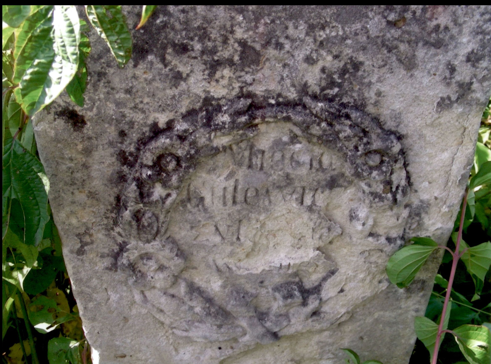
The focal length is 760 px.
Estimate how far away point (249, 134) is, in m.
0.83
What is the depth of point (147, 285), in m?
0.92
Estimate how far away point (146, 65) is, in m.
0.80
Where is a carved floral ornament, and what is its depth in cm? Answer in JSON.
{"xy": [261, 218], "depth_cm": 90.0}
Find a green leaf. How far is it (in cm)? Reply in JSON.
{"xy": [45, 55], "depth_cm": 68.5}
